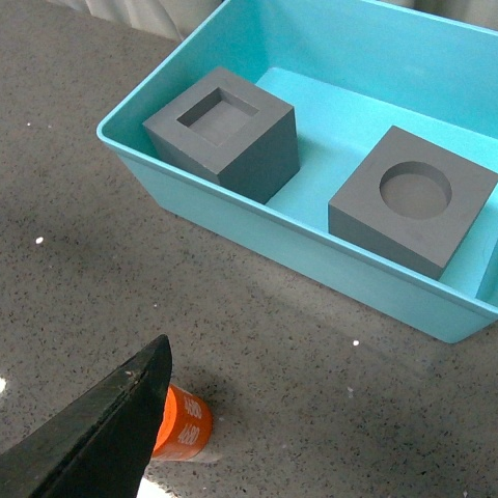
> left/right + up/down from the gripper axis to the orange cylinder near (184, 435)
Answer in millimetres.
77 millimetres to the left, 150 millimetres down
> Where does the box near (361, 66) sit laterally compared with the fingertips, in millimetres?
56 millimetres to the right
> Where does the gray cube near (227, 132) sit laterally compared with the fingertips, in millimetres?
68 millimetres to the left
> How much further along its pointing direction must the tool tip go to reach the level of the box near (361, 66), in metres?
0.387 metres
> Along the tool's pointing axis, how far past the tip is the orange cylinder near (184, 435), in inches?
3.3 inches
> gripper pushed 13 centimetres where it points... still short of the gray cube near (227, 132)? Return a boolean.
true
